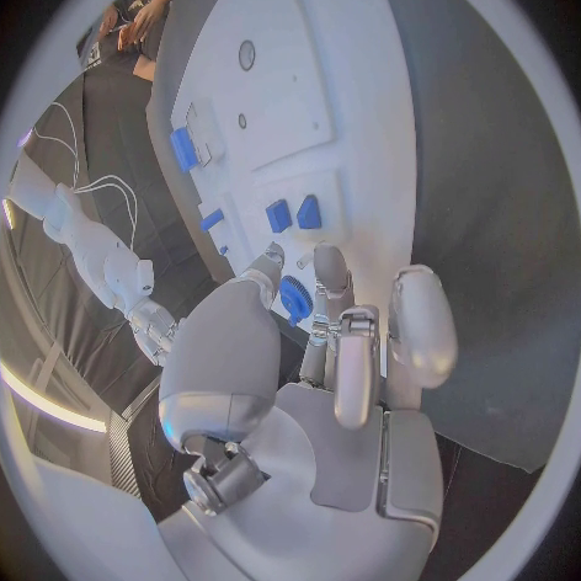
<question>depth of the point at [356, 203]
A rough figure will do.</question>
<answer>108 mm</answer>
<question>Distance of the point at [284, 165] relative to the gear at [296, 298]? A rough figure will do.</question>
<answer>134 mm</answer>
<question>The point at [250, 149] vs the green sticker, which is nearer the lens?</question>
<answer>There isn't a green sticker in this view.</answer>
